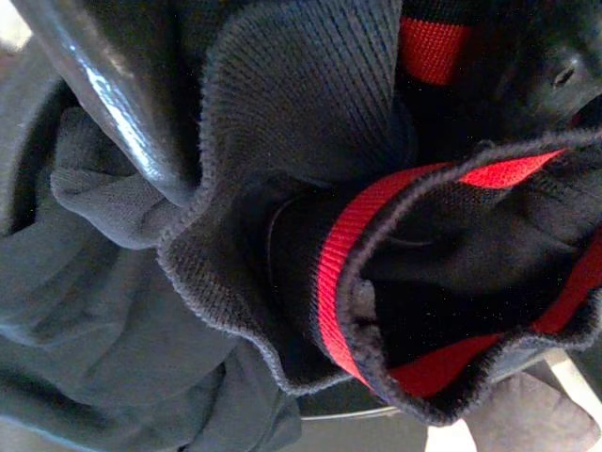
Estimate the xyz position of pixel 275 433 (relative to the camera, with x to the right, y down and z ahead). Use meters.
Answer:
(-0.018, 0.133, 0.245)

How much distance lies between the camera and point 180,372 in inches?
7.28

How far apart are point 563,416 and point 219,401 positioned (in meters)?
0.797

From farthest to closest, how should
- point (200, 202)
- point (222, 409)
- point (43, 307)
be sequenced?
point (222, 409)
point (43, 307)
point (200, 202)

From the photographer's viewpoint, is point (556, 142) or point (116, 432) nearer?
point (556, 142)

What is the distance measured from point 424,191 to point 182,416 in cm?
19.6

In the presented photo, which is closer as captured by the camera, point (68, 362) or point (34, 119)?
point (34, 119)

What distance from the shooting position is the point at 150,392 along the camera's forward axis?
17.8cm

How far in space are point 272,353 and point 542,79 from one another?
6.4cm

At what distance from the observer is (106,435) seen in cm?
17.7

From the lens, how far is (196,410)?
0.203 meters

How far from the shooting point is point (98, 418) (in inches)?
6.91

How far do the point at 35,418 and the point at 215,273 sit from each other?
0.513ft

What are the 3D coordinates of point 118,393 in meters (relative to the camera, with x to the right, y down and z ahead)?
(-0.085, 0.074, 0.171)

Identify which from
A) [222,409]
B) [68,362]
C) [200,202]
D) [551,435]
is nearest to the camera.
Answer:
[200,202]

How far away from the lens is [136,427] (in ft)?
0.611

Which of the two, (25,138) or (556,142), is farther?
(25,138)

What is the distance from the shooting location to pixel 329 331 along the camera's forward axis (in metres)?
0.062

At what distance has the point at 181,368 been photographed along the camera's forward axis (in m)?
0.185

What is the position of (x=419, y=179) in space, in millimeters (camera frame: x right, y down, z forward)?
(18, -8, 56)

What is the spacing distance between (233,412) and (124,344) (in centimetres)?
8.0

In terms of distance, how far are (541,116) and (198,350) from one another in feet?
0.576

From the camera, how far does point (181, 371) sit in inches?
7.29
